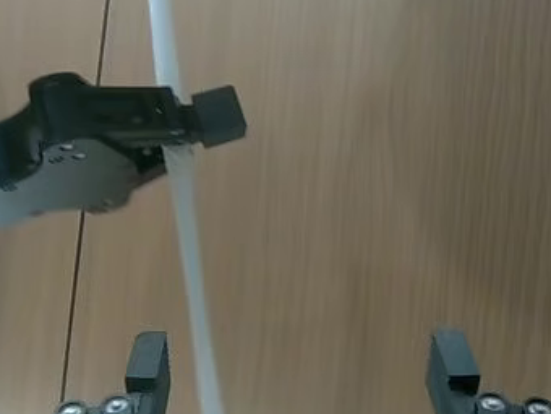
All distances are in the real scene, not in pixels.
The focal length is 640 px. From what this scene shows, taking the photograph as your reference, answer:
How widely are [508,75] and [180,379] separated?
0.354m

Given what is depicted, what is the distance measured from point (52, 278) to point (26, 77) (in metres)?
0.225

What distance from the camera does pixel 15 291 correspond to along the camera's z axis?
69.8cm

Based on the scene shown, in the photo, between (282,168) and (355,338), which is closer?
(355,338)

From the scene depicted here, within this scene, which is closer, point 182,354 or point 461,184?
point 461,184

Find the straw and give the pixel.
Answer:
[187, 250]

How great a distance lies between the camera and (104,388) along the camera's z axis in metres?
0.602

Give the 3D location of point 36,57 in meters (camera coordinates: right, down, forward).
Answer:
(-0.261, -0.163, 0.689)

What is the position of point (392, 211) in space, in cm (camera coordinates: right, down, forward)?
(8.1, 0.4, 44.3)

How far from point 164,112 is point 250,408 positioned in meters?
0.327

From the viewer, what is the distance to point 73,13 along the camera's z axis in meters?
0.657

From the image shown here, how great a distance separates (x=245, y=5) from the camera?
20.80 inches

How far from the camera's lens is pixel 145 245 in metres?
0.583

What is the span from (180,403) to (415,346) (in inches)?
8.84

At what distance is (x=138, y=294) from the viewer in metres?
0.585

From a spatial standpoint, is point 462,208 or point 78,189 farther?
point 462,208

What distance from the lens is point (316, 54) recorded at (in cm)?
48.6

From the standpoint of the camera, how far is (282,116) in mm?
501
